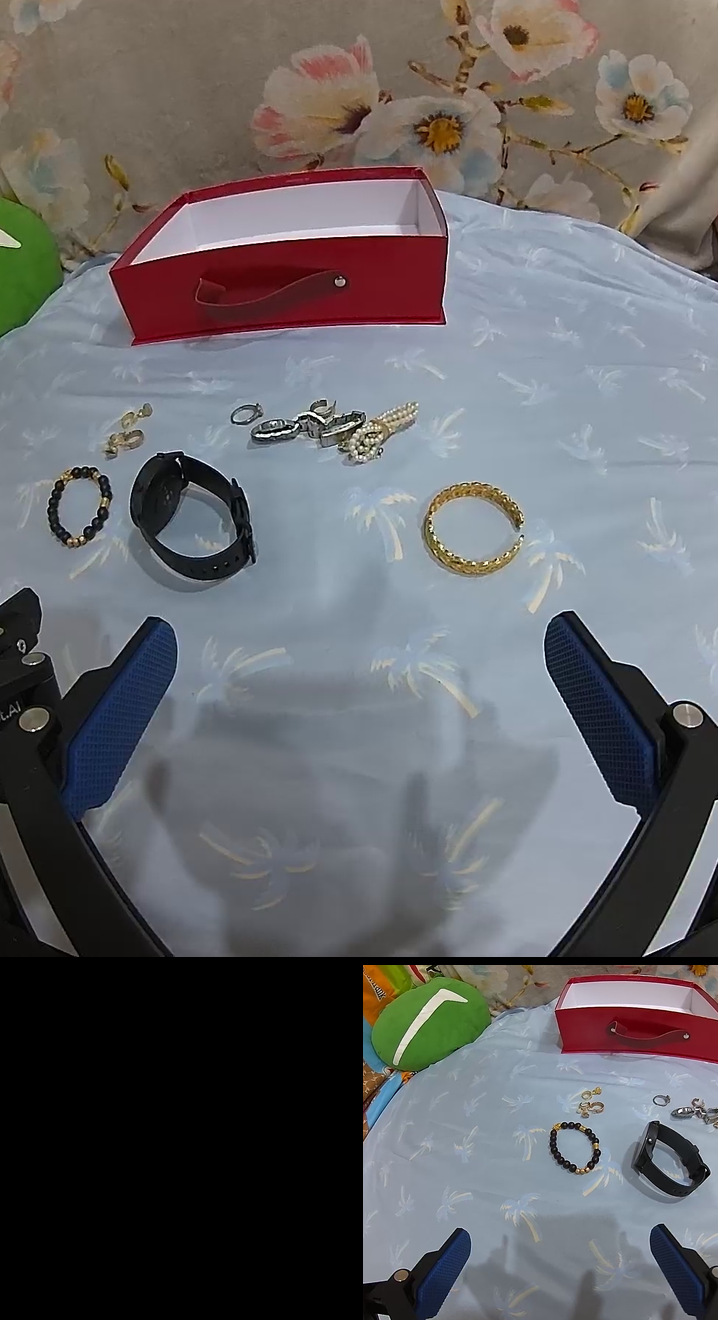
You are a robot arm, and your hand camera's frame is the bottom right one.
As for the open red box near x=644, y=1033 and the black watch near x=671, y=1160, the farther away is the open red box.
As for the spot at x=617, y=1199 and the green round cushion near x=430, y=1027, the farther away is the green round cushion near x=430, y=1027.
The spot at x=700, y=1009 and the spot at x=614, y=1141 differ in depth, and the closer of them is the spot at x=614, y=1141.
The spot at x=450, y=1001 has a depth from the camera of 20 inches.
